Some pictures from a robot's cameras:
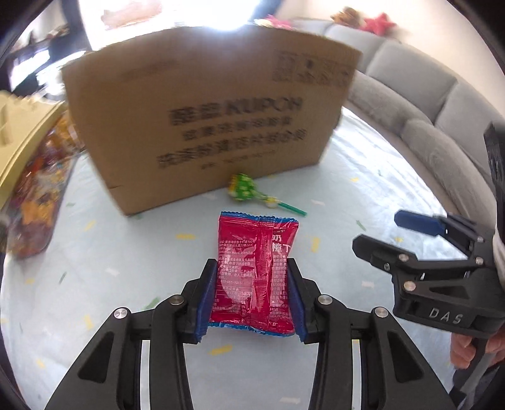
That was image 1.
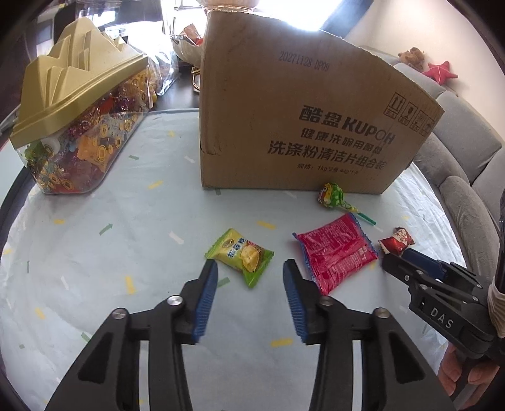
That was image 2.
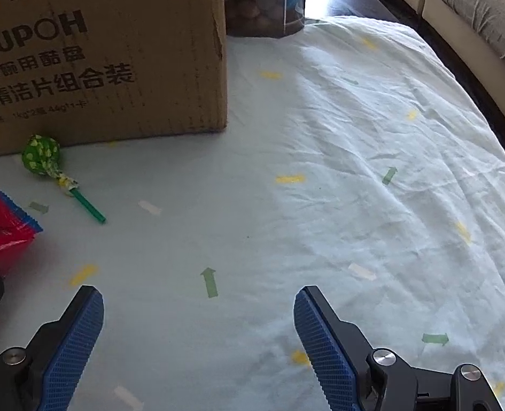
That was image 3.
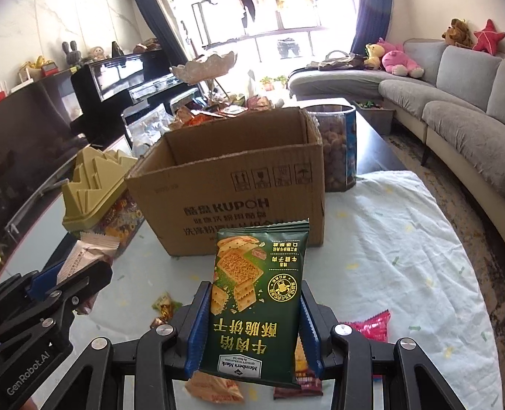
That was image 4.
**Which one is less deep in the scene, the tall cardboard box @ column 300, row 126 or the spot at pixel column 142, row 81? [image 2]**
Between the tall cardboard box @ column 300, row 126 and the spot at pixel column 142, row 81, the one closer to the camera is the tall cardboard box @ column 300, row 126.

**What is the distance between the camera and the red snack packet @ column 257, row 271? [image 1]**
Along the camera's viewing axis, the red snack packet @ column 257, row 271 is 0.108 meters out.

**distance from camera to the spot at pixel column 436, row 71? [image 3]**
The distance between the lens and the spot at pixel column 436, row 71 is 0.249 meters.

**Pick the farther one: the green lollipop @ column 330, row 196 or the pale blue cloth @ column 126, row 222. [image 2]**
Measured from the camera, the farther of the green lollipop @ column 330, row 196 and the pale blue cloth @ column 126, row 222 is the green lollipop.

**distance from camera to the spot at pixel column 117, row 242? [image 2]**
The spot at pixel column 117, row 242 has a depth from the camera of 0.133 meters.

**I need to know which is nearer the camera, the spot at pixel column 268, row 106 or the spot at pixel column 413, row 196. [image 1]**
Between the spot at pixel column 268, row 106 and the spot at pixel column 413, row 196, the one closer to the camera is the spot at pixel column 268, row 106.

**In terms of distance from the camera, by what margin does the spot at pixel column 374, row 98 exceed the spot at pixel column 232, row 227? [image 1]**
Relative to the spot at pixel column 232, row 227, the spot at pixel column 374, row 98 is further back by 0.519 meters.

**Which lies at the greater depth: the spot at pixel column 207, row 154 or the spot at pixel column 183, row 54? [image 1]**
Of the spot at pixel column 207, row 154 and the spot at pixel column 183, row 54, the one with the larger depth is the spot at pixel column 207, row 154.

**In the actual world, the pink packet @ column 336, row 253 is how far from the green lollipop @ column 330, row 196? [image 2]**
The pink packet @ column 336, row 253 and the green lollipop @ column 330, row 196 sit about 0.059 meters from each other.

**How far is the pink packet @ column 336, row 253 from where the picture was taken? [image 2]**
The camera is separated from the pink packet @ column 336, row 253 by 0.140 meters.

